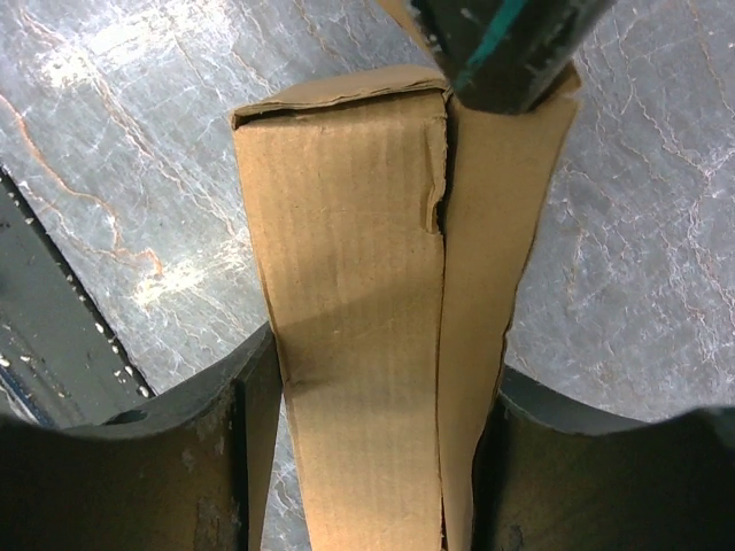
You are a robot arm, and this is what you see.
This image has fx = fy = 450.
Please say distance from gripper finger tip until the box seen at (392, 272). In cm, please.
The box seen at (392, 272) is 4.2 cm away.
